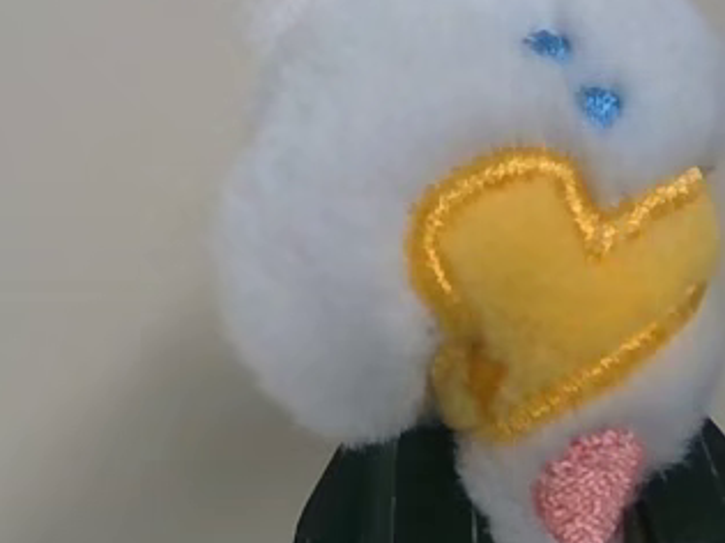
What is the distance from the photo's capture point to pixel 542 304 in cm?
6.5

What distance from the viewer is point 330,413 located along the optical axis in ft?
0.24

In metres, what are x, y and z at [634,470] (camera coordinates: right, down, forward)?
(0.020, 0.015, 0.066)

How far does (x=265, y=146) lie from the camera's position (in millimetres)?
73

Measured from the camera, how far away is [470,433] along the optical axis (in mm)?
67

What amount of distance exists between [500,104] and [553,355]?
0.063 ft

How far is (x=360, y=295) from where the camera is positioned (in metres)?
0.07

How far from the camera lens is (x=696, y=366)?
68 mm

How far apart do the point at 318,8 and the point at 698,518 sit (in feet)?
0.16

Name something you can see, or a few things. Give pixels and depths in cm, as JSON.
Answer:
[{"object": "white plush charm", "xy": [459, 136], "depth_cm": 6.8}]

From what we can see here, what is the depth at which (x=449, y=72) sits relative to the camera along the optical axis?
2.71 inches

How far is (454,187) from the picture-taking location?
0.07 meters

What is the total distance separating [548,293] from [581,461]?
0.041 ft

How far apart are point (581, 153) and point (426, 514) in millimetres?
29

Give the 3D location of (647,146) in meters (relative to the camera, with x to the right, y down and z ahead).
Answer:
(0.022, -0.010, 0.069)
